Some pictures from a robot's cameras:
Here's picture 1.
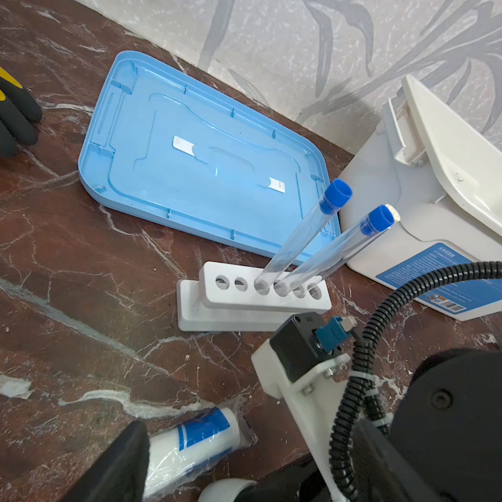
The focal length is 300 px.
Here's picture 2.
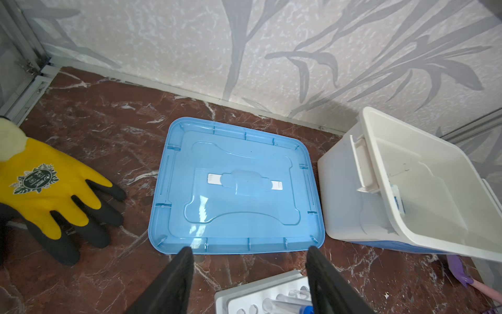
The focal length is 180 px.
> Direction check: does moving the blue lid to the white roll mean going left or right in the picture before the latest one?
left
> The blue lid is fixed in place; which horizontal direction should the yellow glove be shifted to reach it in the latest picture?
right
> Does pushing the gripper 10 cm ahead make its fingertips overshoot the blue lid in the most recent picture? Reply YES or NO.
NO.
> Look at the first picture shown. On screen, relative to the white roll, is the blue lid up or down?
up
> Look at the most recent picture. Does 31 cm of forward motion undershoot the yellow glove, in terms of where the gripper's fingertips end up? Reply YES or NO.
NO.
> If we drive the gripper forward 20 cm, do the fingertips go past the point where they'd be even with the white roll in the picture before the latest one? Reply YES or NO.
YES.
